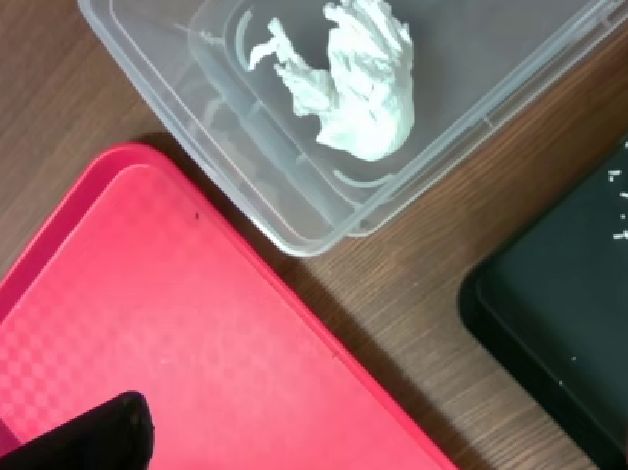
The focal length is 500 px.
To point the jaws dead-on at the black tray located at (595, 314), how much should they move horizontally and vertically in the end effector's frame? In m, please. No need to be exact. 0.13 m to the right, 0.10 m down
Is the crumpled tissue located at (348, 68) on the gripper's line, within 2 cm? No
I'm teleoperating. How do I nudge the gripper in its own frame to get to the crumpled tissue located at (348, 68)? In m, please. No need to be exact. 0.03 m to the left, 0.04 m up, 0.23 m forward
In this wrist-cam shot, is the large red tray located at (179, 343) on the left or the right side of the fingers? Left
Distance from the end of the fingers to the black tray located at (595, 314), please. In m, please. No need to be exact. Approximately 0.25 m
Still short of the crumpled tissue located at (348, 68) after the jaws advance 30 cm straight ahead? No
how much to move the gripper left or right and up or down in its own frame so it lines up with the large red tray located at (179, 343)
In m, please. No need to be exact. 0.16 m to the left, 0.16 m down
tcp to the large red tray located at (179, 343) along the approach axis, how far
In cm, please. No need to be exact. Approximately 23 cm
